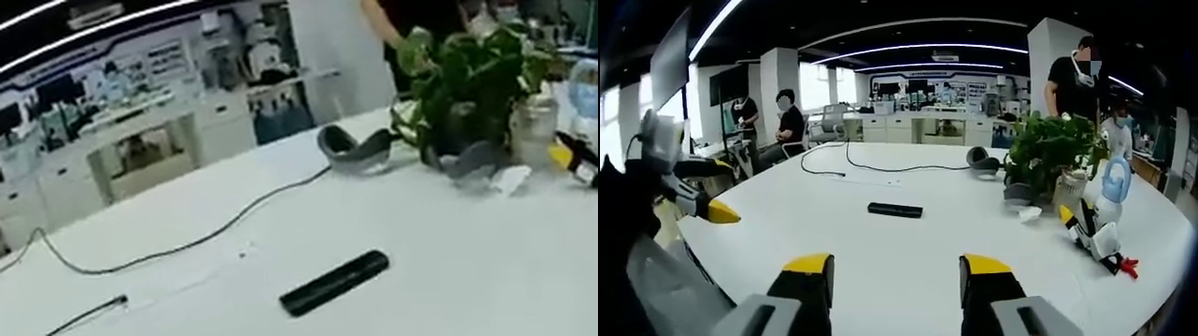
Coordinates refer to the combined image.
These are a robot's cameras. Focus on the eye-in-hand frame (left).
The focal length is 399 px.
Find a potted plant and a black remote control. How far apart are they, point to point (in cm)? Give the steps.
Potted plant: pixel (470, 87), depth ≈ 65.1 cm
Black remote control: pixel (334, 284), depth ≈ 50.3 cm
Offset across the image ≈ 41.8 cm
Depth offset = 65.1 - 50.3 = 14.8 cm
Straight-line distance = √(offset across the image² + depth offset²) = √(41.8² + 14.8²) = 44.3 cm
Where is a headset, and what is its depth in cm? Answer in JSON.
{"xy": [355, 148], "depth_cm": 80.4}
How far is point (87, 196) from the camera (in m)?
2.290
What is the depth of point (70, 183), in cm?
221.9
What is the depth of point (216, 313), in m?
0.504
